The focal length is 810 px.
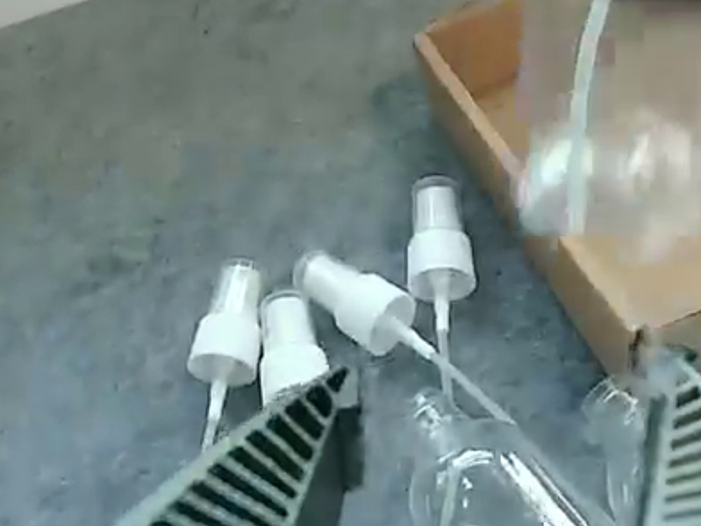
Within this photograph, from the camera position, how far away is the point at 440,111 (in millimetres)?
310

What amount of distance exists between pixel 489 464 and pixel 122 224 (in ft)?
0.600

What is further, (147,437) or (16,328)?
(16,328)

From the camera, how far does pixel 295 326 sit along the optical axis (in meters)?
0.269

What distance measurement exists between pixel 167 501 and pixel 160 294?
21.7 cm

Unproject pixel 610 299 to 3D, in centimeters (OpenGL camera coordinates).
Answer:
(7.0, -1.0, -21.5)

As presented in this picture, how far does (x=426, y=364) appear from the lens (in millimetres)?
265

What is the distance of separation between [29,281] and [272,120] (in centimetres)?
12.0

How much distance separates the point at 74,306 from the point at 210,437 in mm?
89

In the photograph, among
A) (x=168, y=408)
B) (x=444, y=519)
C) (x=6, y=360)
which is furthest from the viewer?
(x=6, y=360)

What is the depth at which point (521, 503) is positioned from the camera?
23.0cm

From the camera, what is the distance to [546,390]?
0.249 metres

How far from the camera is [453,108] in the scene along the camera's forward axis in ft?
0.942

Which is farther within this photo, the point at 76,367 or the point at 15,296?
the point at 15,296

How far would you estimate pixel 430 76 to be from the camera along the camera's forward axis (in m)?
0.302

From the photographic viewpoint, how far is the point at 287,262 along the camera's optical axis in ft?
0.999

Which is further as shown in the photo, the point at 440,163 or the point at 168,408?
the point at 440,163

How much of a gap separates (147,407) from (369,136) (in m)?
0.138

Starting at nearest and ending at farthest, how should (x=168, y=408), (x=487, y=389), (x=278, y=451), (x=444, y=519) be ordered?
1. (x=278, y=451)
2. (x=444, y=519)
3. (x=487, y=389)
4. (x=168, y=408)

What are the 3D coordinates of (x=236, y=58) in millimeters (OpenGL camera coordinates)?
(-54, 97, -386)

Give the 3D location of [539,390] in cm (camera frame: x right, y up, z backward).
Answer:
(5.9, -4.0, -24.9)

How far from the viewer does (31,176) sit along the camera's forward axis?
370mm

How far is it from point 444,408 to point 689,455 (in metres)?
0.156
